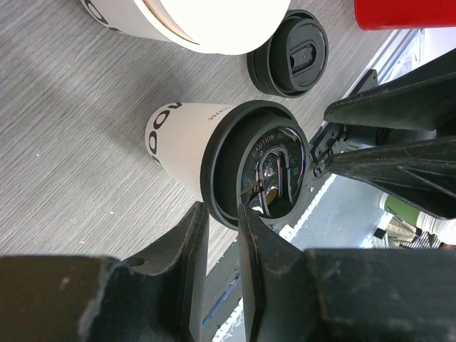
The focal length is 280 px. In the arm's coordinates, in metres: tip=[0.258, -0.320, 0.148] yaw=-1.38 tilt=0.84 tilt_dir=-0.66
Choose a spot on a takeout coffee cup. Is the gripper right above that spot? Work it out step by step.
Takeout coffee cup: pixel (214, 26)
Going straight down, the gripper lands at: (197, 192)
Gap right in the image ~ -0.002 m
Gap up in the image ~ 0.086 m
Image right, in the arm's axes = (cos(yaw), sin(yaw)) = (cos(-1.38), sin(-1.38)) = (0.190, -0.982)
Image up, in the arm's axes = (-sin(yaw), cos(yaw)) = (0.982, 0.190)
Move = gap right * image right + gap up * image up = -0.002 * (0.190, -0.982) + 0.086 * (0.982, 0.190) = (0.084, 0.018) m
New position = tip + move = (0.258, -0.320) + (0.084, 0.018) = (0.342, -0.302) m
Length of the move = sqrt(0.084**2 + 0.018**2) = 0.086 m
Lined up (within 0.02 m)? 0.086 >= 0.02, so no
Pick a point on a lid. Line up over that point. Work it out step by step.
Lid: pixel (287, 65)
Going straight down, the gripper lands at: (197, 192)
Gap right in the image ~ 0.152 m
Gap up in the image ~ 0.070 m
Image right, in the arm's axes = (cos(yaw), sin(yaw)) = (cos(-1.38), sin(-1.38)) = (0.190, -0.982)
Image up, in the arm's axes = (-sin(yaw), cos(yaw)) = (0.982, 0.190)
Move = gap right * image right + gap up * image up = 0.152 * (0.190, -0.982) + 0.070 * (0.982, 0.190) = (0.098, -0.136) m
New position = tip + move = (0.258, -0.320) + (0.098, -0.136) = (0.356, -0.456) m
Length of the move = sqrt(0.098**2 + (-0.136)**2) = 0.168 m
Already lined up (within 0.02 m)? 0.168 >= 0.02, so no
